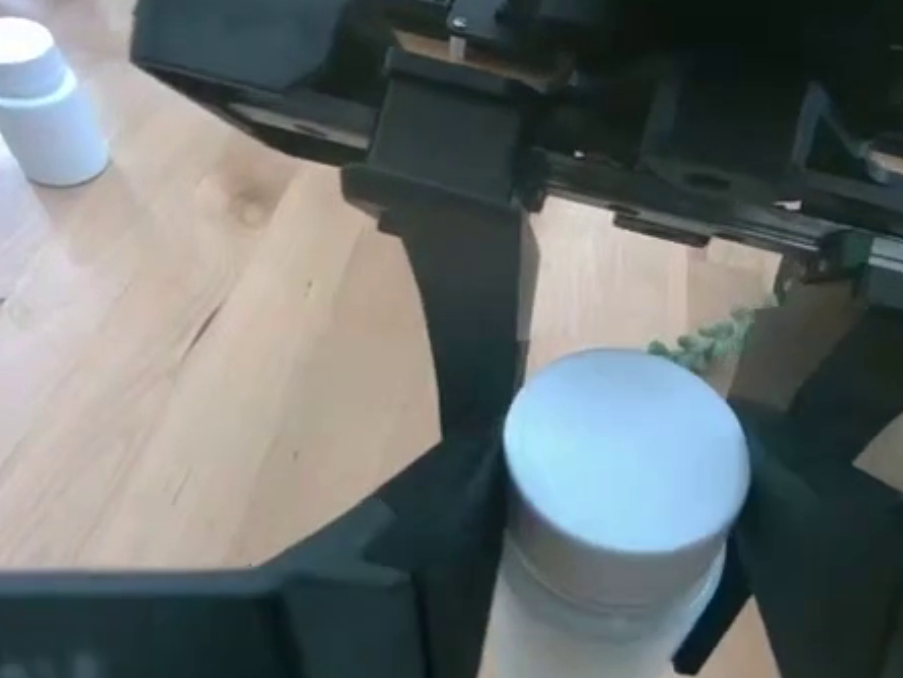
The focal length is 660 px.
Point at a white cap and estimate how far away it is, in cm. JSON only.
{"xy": [621, 431], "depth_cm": 10.0}
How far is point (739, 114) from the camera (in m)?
0.10
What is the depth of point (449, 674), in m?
0.08
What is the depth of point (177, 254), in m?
0.33
